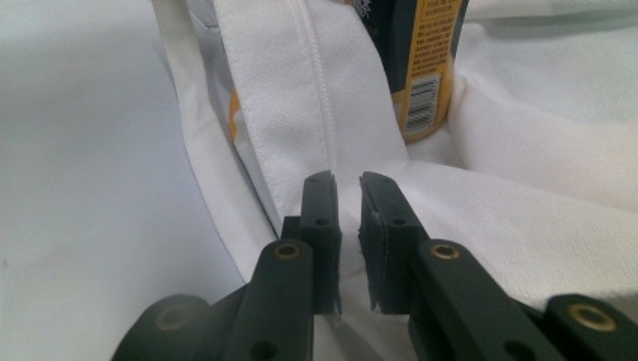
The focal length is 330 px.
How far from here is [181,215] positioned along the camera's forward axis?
0.17 meters

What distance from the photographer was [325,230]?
78 mm

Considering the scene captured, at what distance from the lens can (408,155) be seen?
17.4cm

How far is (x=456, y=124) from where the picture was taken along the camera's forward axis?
17.0 centimetres

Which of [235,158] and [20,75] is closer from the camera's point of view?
[235,158]

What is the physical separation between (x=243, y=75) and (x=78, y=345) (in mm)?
128

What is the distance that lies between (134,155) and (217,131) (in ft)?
0.19

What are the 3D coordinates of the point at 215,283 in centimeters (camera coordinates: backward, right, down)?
(-14.4, -4.5, 4.5)

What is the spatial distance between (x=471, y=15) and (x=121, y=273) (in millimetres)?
233

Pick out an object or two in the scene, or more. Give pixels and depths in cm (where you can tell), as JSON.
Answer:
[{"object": "bottle", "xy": [422, 68], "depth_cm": 14.9}, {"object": "stitched strap", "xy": [301, 97], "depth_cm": 11.1}, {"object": "white cloth", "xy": [527, 226]}]

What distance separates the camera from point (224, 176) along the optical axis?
0.17 meters

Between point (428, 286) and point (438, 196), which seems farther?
point (438, 196)

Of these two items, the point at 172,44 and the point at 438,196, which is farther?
the point at 172,44

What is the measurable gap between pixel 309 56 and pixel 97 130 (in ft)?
0.57

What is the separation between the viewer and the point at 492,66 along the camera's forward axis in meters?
0.18

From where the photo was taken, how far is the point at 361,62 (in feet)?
0.42

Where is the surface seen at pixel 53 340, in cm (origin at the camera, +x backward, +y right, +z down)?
(-13.5, -11.0, 6.6)

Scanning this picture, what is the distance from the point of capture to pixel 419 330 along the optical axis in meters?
0.07
